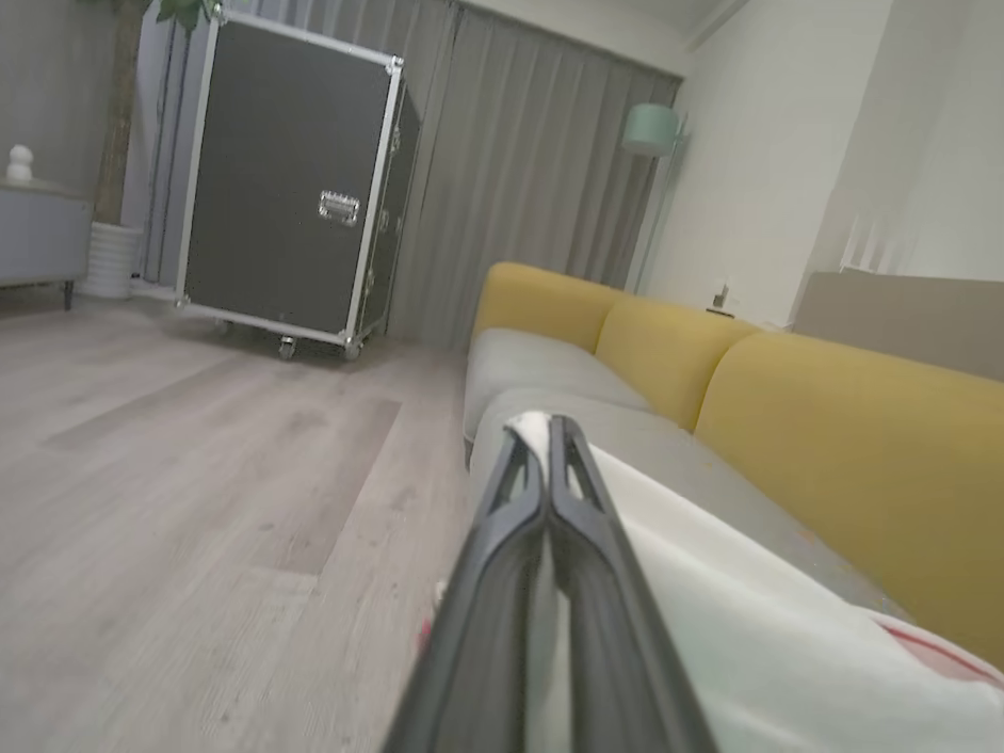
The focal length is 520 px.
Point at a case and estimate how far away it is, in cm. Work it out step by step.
Position in the image: (286, 177)
Opposite edges: (272, 333), (323, 36)
Size in the image = sqrt((323 - 272)^2 + (333 - 36)^2) = 301 px
Real size ≈ 117.9 cm
Depth = focal length * real size / size in the image = 520 * 117.9 / 301 = 203.7 cm
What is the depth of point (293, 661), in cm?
78.2
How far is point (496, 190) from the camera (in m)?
3.255
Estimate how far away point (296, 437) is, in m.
1.545
